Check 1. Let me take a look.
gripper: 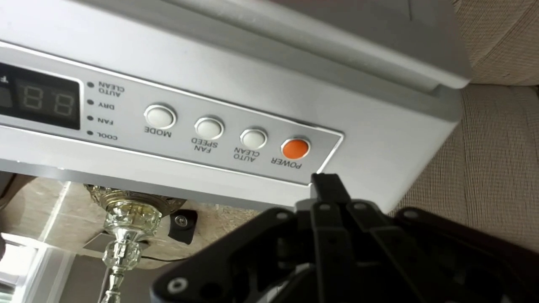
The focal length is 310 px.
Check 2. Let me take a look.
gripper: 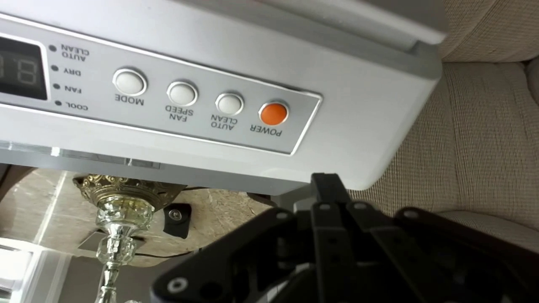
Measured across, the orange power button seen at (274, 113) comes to 17mm.
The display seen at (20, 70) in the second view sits 143mm from the camera.
